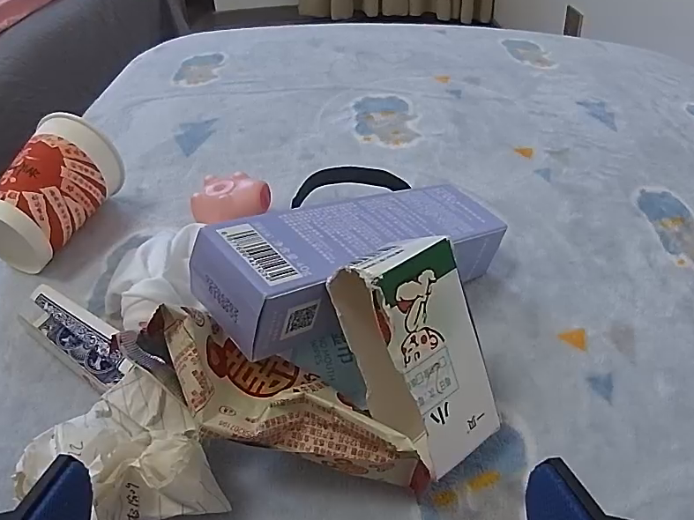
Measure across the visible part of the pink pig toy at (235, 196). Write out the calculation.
Actual size ≈ 4.7 cm
Endpoints: (189, 203), (271, 192)
Size in pixels = √((271 − 189)² + (203 − 192)²) = 83 px
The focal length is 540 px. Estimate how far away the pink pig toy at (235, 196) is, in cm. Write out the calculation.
Distance from the camera = focal length × actual size / size in pixels = 540 × 4.7 / 83 = 30.6 cm
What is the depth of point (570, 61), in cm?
48.8
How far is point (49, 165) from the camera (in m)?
0.279
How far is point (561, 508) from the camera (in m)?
0.093
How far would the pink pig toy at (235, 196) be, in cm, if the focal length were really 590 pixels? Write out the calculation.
Distance from the camera = focal length × actual size / size in pixels = 590 × 4.7 / 83 = 33.4 cm
